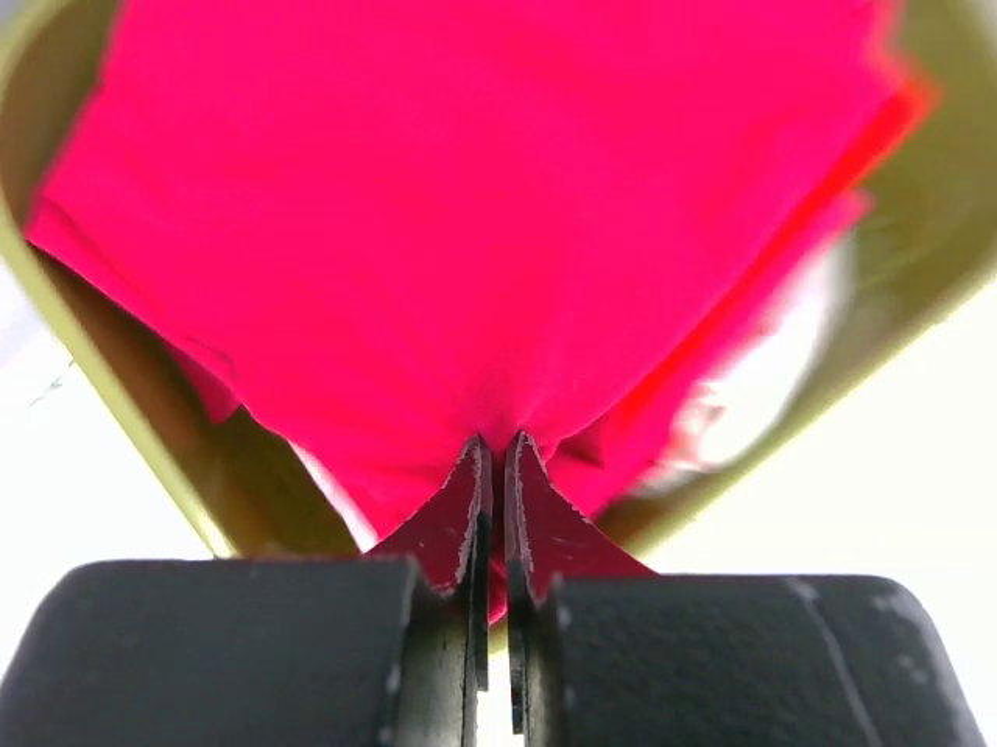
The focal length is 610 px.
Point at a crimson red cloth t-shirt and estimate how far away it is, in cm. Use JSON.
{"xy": [427, 224], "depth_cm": 17.8}
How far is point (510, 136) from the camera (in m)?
0.173
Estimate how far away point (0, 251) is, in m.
0.199
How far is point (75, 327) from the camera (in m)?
0.200
